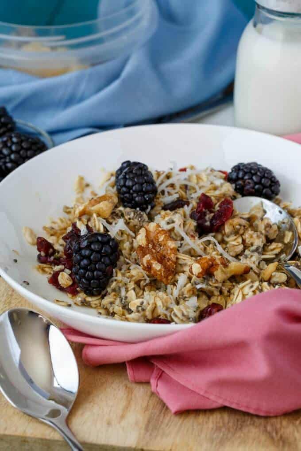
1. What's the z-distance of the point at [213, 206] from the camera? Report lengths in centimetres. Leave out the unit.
39
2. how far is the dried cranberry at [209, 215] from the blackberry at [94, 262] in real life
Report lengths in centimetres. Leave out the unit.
6
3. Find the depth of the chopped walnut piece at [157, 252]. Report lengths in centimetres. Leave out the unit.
36
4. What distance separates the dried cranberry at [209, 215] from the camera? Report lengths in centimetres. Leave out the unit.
38
